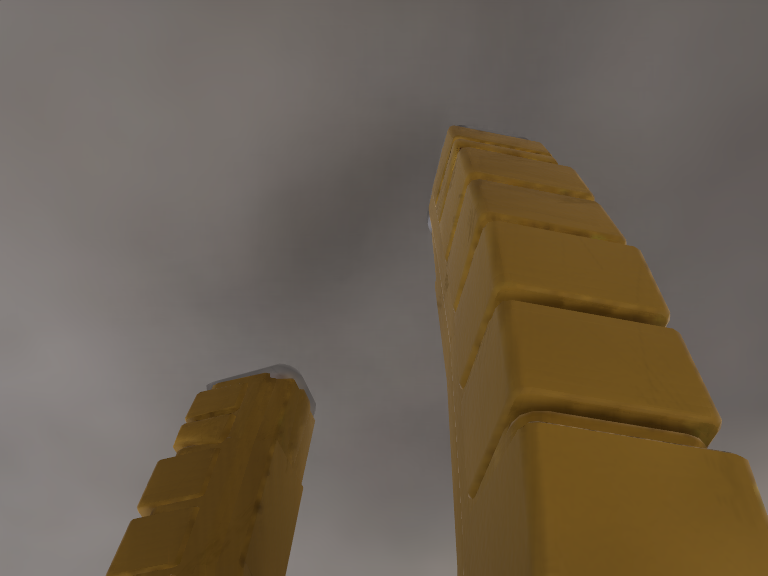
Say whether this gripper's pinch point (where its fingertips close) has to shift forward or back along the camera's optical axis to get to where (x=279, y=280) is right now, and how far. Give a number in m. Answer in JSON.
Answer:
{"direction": "forward", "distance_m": 0.019}

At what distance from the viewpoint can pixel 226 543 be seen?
0.352 ft

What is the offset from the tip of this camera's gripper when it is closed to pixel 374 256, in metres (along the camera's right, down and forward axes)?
(-0.011, -0.022, 0.015)

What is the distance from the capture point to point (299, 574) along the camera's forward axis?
210 millimetres

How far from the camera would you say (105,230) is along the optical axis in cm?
15.3

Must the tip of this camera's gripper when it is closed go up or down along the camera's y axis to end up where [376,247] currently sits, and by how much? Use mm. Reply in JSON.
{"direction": "up", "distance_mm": 24}

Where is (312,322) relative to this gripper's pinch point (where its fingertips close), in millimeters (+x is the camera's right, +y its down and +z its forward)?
(-26, -7, 25)

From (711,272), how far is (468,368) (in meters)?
0.109

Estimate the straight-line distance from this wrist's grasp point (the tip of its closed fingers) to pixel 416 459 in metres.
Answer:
0.055

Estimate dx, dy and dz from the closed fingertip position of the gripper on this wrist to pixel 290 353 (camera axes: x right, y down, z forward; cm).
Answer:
(-3.2, 0.1, 2.9)

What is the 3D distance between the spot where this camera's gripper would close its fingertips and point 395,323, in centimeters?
2.6

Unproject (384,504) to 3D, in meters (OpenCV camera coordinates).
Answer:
(0.000, 0.060, 0.195)

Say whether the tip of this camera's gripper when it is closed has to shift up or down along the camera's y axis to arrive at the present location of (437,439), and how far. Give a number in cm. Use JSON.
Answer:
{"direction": "down", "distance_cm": 2.4}

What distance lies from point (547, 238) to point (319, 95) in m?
0.080

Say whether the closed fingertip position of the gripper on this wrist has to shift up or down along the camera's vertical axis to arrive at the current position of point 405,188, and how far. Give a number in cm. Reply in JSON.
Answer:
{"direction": "up", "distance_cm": 3.6}

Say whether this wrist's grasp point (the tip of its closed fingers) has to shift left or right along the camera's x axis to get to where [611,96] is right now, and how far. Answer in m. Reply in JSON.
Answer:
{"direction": "right", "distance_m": 0.035}

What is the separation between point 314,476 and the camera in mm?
190

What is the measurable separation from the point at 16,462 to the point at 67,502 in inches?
0.72

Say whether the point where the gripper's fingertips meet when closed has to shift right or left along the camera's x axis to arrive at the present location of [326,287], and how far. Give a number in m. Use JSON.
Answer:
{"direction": "left", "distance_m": 0.022}

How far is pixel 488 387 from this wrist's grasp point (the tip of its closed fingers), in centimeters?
8.1
